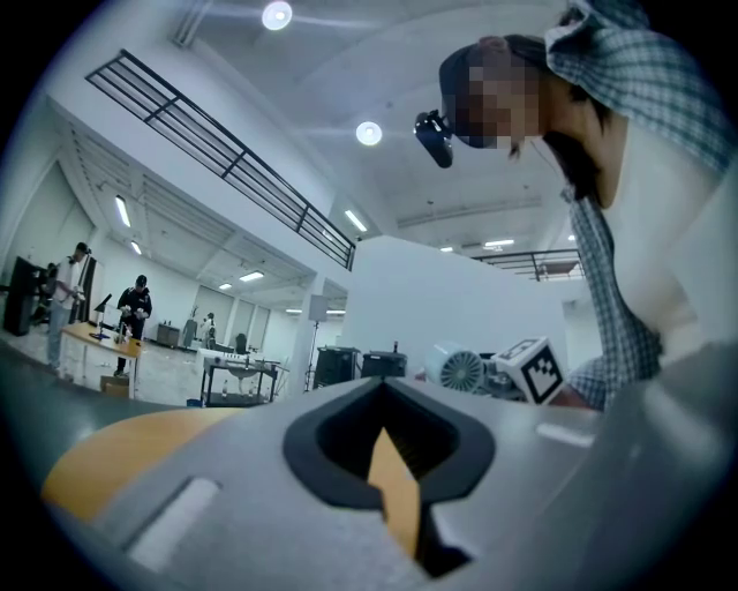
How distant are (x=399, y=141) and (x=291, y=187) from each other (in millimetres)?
2438

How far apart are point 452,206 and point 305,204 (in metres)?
3.926

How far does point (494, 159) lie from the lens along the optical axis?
2.803m

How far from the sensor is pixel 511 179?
10.092 feet

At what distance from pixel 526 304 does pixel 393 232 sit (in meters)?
4.348

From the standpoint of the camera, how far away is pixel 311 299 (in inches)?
86.80

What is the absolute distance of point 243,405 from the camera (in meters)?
1.545

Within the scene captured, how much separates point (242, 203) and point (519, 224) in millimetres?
6703

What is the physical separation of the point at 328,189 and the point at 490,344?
4016 mm

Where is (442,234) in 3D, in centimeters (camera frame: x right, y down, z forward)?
(237.2, -207.8, 556.3)

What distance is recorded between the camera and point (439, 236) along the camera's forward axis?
5.640 m

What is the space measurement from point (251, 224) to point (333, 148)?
102.17 inches

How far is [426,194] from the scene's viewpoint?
4180 mm

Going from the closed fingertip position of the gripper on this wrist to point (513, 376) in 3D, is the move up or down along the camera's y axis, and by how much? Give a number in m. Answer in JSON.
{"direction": "down", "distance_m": 0.030}

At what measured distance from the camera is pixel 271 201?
7.182ft

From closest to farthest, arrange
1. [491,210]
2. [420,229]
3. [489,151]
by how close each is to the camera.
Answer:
[489,151]
[491,210]
[420,229]

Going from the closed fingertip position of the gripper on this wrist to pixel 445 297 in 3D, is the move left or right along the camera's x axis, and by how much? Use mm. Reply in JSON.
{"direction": "right", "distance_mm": 1057}

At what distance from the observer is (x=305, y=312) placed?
2575 millimetres

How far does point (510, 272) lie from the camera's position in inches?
82.56

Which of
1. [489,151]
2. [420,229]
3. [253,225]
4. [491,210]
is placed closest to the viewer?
[253,225]

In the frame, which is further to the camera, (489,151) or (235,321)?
(235,321)

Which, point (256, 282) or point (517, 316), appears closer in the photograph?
point (517, 316)

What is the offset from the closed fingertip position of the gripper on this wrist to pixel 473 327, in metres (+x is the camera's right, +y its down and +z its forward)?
(1.339, 0.373, 2.024)

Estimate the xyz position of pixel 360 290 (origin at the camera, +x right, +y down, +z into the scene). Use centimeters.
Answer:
(-23.1, -9.6, 320.5)

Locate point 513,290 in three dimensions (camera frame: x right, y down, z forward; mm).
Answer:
(1933, -72, 2015)

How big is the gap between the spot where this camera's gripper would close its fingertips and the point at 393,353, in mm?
2088

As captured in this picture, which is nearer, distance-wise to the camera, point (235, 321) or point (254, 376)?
point (254, 376)
